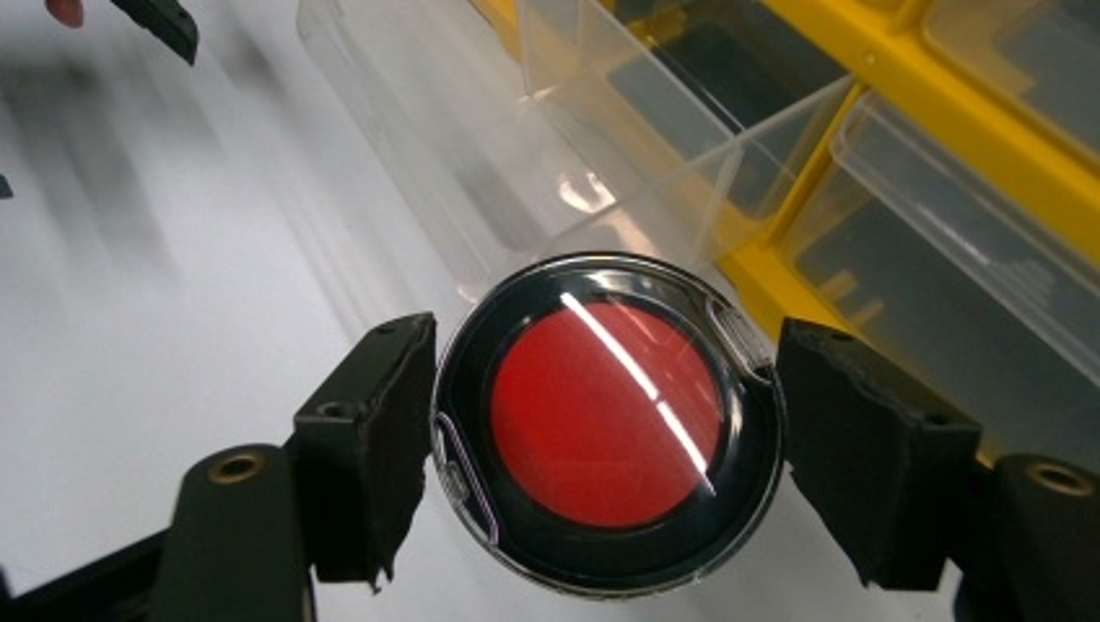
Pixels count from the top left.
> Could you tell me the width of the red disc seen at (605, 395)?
roughly 3.4 centimetres
